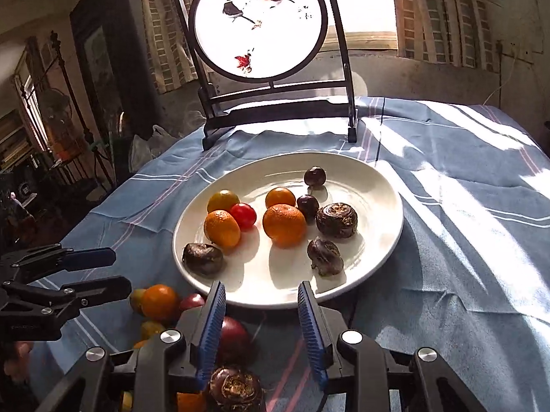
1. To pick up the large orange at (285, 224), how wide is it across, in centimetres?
Around 4.0cm.
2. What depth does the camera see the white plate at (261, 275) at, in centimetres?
Around 24.9cm.
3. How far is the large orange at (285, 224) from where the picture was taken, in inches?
Around 10.0in.
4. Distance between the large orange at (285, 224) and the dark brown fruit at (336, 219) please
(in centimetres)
Around 5.1cm.
